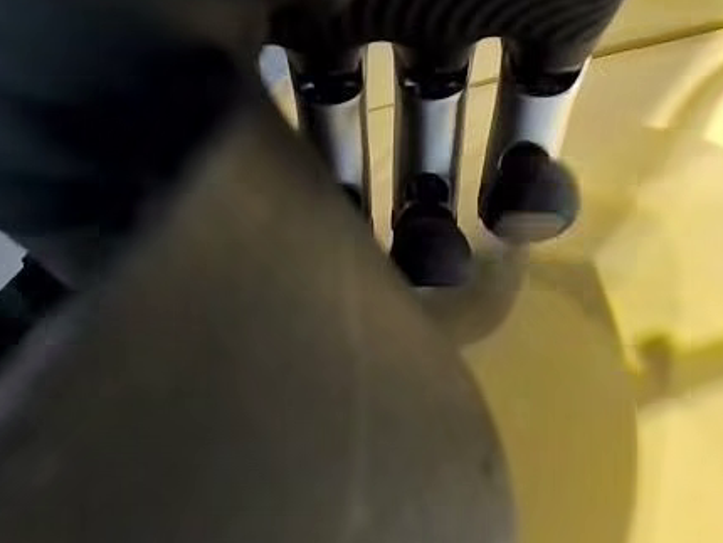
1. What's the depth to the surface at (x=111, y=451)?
about 4.7 centimetres
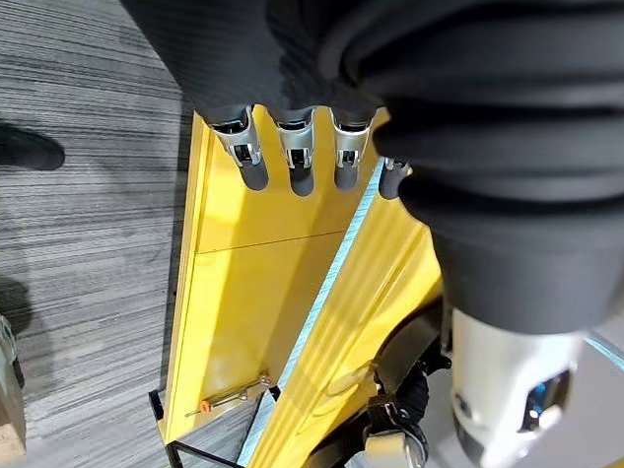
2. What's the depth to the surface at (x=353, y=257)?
about 25.0 centimetres
